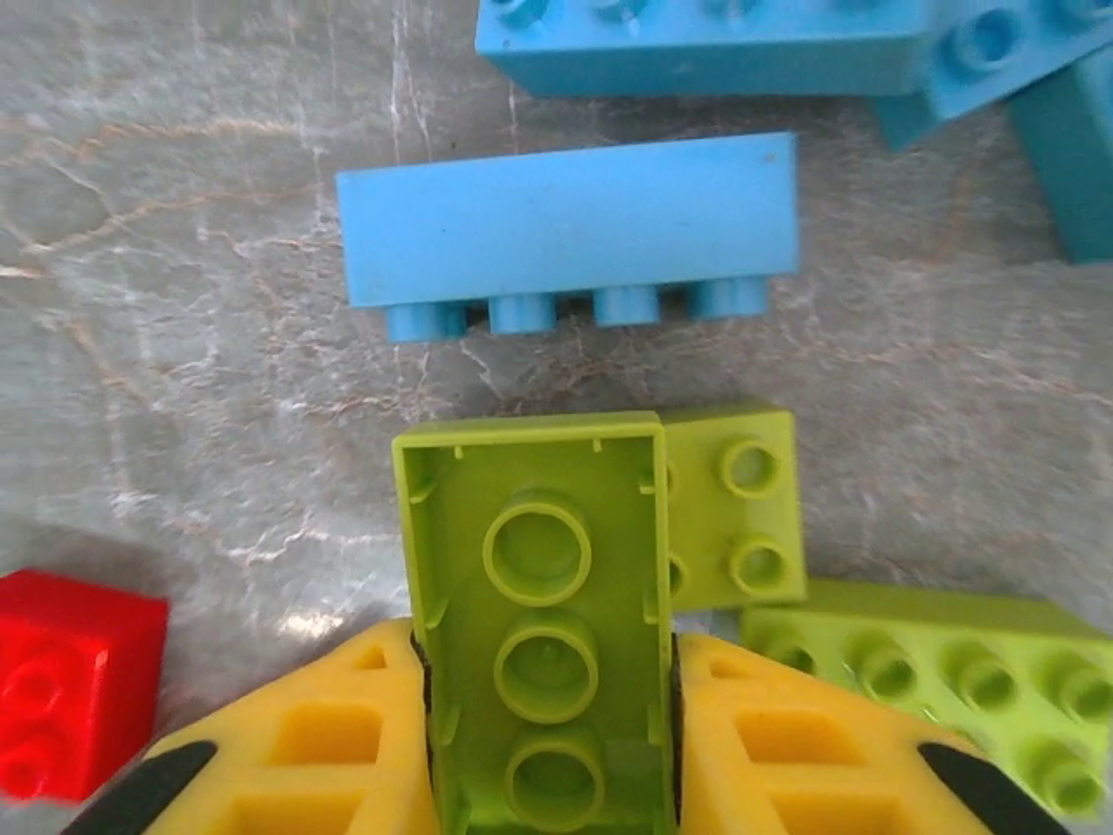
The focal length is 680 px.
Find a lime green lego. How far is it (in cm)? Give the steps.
Location: (534, 531)
Edge pixels: (416, 630), (668, 622)
Size in the image = sqrt((668 - 416)**2 + (630 - 622)**2) = 252 px
True size ~ 3.2 cm
Depth = focal length * true size / size in the image = 680 * 3.2 / 252 = 8.6 cm
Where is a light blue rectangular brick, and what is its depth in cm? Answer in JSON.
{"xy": [995, 47], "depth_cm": 10.1}
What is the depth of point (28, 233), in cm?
12.8
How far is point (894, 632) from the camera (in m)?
0.111
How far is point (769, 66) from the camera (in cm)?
9.4
